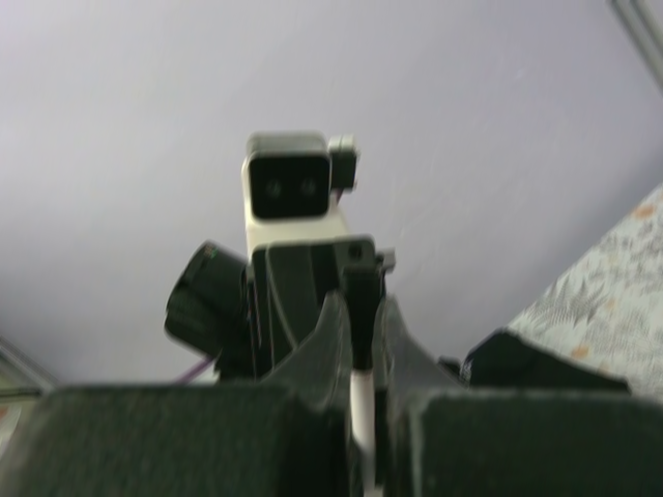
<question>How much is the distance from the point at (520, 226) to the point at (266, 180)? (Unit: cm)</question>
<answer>59.0</answer>
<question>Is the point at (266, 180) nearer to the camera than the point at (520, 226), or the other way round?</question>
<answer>point at (266, 180)</answer>
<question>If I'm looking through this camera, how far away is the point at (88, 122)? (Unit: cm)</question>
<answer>62.6</answer>
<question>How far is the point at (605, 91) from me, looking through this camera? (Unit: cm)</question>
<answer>68.7</answer>
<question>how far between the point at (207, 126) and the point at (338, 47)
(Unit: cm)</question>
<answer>21.7</answer>
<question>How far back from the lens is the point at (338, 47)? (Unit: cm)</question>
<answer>64.0</answer>
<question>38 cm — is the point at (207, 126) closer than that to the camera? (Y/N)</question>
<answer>N</answer>
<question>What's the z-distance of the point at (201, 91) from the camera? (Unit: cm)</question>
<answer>63.3</answer>
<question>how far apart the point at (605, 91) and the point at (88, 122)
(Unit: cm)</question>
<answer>77.0</answer>
